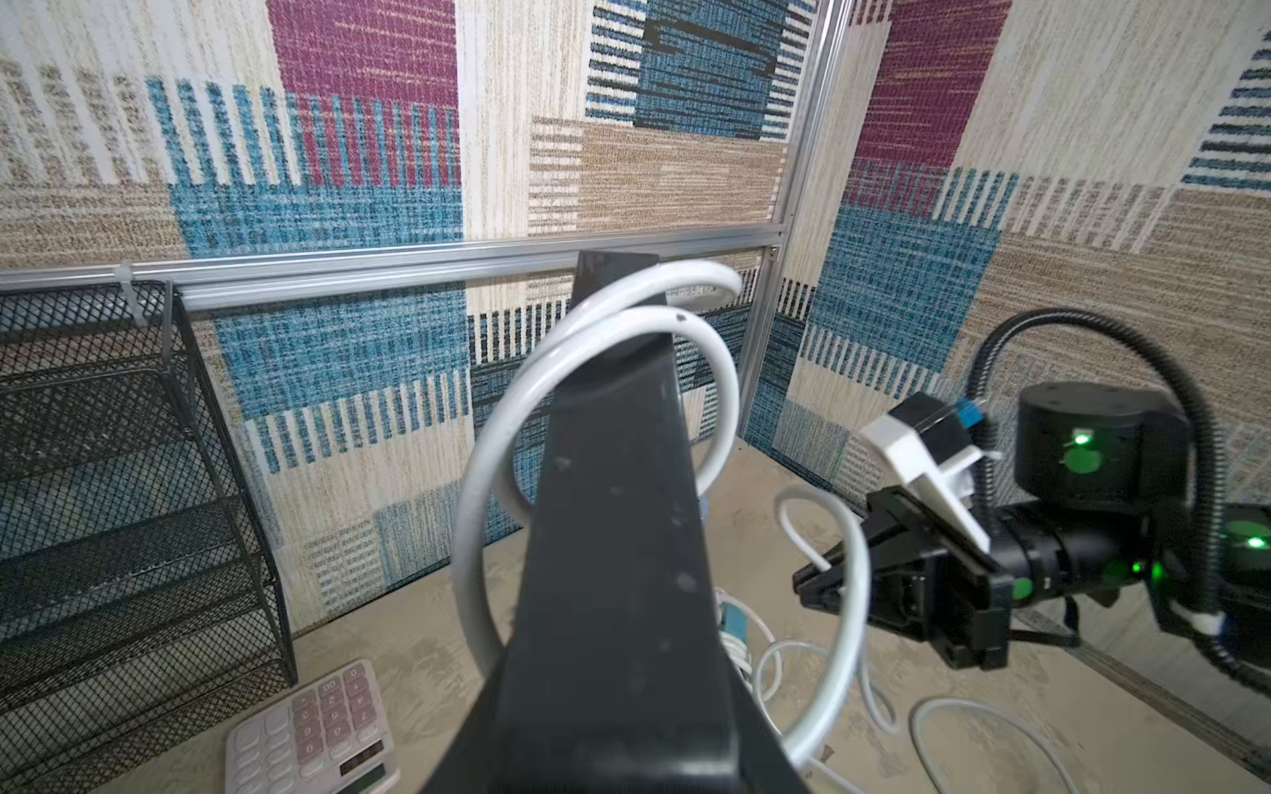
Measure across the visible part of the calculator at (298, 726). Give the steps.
True size ≈ 13.6 cm
Opposite edges: (235, 726), (388, 726)
Apparent size = 388 - 235 = 153 px
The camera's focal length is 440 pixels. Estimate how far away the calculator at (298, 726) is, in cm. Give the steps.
Depth = focal length * true size / apparent size = 440 * 13.6 / 153 = 39.1 cm
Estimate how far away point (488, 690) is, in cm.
7.7
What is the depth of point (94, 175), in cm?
27.0
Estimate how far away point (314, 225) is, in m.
0.356
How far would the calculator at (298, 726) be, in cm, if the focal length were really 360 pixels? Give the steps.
Depth = focal length * true size / apparent size = 360 * 13.6 / 153 = 32.0 cm
